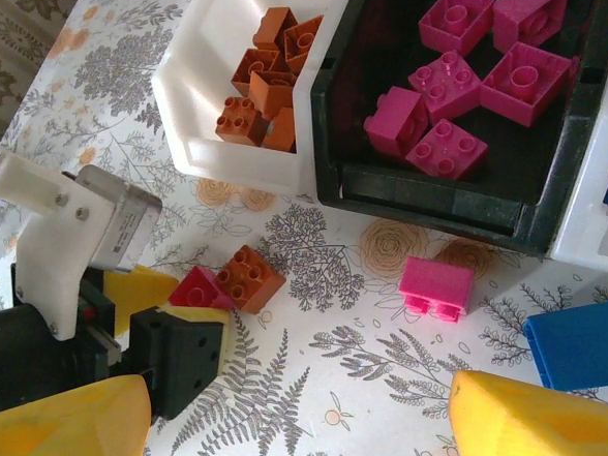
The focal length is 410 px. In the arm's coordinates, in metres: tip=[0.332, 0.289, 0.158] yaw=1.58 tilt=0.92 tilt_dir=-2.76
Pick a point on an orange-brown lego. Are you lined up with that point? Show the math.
Orange-brown lego: pixel (246, 279)
Spot straight below the gripper: (411, 400)
Error right in the image: about -0.090 m
Error up in the image: about 0.073 m
Image right, in the arm's axes = (cos(yaw), sin(yaw)) = (cos(1.58), sin(1.58)) = (-0.009, 1.000)
Image up, in the arm's axes = (-sin(yaw), cos(yaw)) = (-1.000, -0.009)
Move = error right * image right + error up * image up = -0.090 * (-0.009, 1.000) + 0.073 * (-1.000, -0.009) = (-0.072, -0.091) m
Target = tip + move = (0.332, 0.289) + (-0.072, -0.091) = (0.260, 0.198) m
Length of the move = sqrt((-0.072)^2 + (-0.091)^2) = 0.116 m
Lined up (within 0.02 m)? 0.116 >= 0.02, so no
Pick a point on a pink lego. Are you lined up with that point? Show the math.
Pink lego: pixel (432, 284)
Spot straight below the gripper: (411, 400)
Error right in the image: about 0.021 m
Error up in the image: about 0.052 m
Image right, in the arm's axes = (cos(yaw), sin(yaw)) = (cos(1.58), sin(1.58)) = (-0.009, 1.000)
Image up, in the arm's axes = (-sin(yaw), cos(yaw)) = (-1.000, -0.009)
Move = error right * image right + error up * image up = 0.021 * (-0.009, 1.000) + 0.052 * (-1.000, -0.009) = (-0.052, 0.021) m
Target = tip + move = (0.332, 0.289) + (-0.052, 0.021) = (0.280, 0.310) m
Length of the move = sqrt((-0.052)^2 + 0.021^2) = 0.056 m
Lined up (within 0.02 m)? 0.056 >= 0.02, so no
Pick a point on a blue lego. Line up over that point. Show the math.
Blue lego: pixel (575, 343)
Spot straight below the gripper: (411, 400)
Error right in the image: about 0.074 m
Error up in the image: about 0.019 m
Image right, in the arm's axes = (cos(yaw), sin(yaw)) = (cos(1.58), sin(1.58)) = (-0.009, 1.000)
Image up, in the arm's axes = (-sin(yaw), cos(yaw)) = (-1.000, -0.009)
Move = error right * image right + error up * image up = 0.074 * (-0.009, 1.000) + 0.019 * (-1.000, -0.009) = (-0.020, 0.074) m
Target = tip + move = (0.332, 0.289) + (-0.020, 0.074) = (0.312, 0.363) m
Length of the move = sqrt((-0.020)^2 + 0.074^2) = 0.077 m
Lined up to begin with (within 0.02 m)? 0.077 >= 0.02, so no
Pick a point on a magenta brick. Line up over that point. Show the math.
Magenta brick: pixel (529, 78)
Spot straight below the gripper: (411, 400)
Error right in the image: about 0.087 m
Error up in the image: about 0.159 m
Image right, in the arm's axes = (cos(yaw), sin(yaw)) = (cos(1.58), sin(1.58)) = (-0.009, 1.000)
Image up, in the arm's axes = (-sin(yaw), cos(yaw)) = (-1.000, -0.009)
Move = error right * image right + error up * image up = 0.087 * (-0.009, 1.000) + 0.159 * (-1.000, -0.009) = (-0.160, 0.086) m
Target = tip + move = (0.332, 0.289) + (-0.160, 0.086) = (0.172, 0.375) m
Length of the move = sqrt((-0.160)^2 + 0.086^2) = 0.182 m
Lined up to begin with (within 0.02 m)? 0.182 >= 0.02, so no
